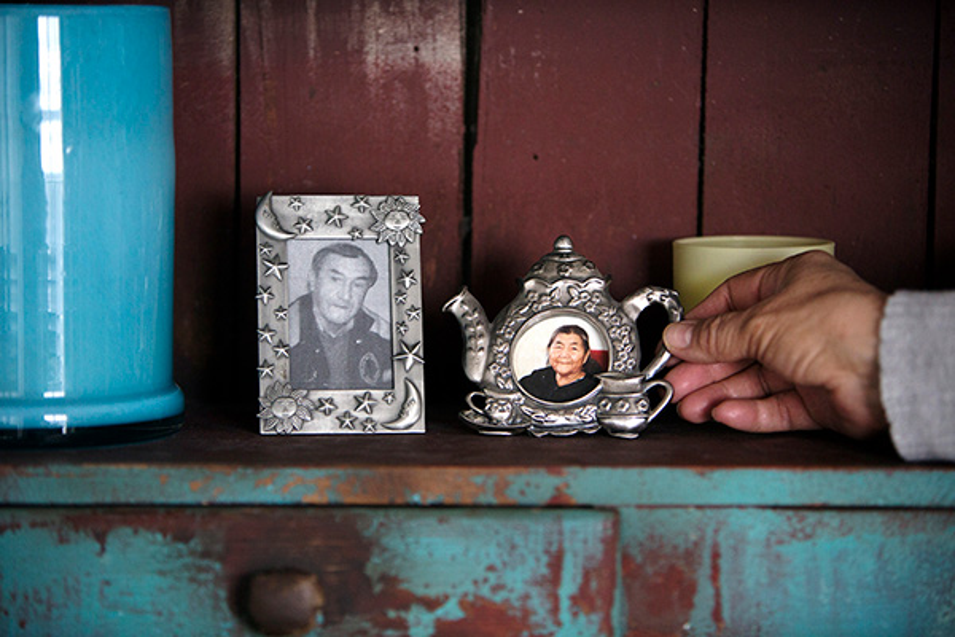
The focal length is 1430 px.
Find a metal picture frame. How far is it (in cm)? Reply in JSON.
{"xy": [341, 314], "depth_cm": 73.6}
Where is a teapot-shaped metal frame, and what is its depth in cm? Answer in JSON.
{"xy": [527, 351], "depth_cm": 73.5}
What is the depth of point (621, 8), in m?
0.836
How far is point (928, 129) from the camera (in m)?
0.848
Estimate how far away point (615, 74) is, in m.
0.839
